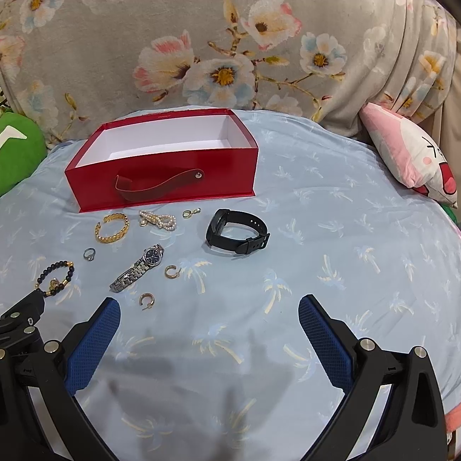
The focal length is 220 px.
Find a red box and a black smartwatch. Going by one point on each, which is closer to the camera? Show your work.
Red box: pixel (200, 154), depth ≈ 31.5 cm
Black smartwatch: pixel (241, 247), depth ≈ 27.5 cm
Depths: 27.5 < 31.5
Answer: black smartwatch
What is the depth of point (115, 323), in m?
0.102
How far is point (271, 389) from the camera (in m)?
0.170
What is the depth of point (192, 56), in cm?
44.9
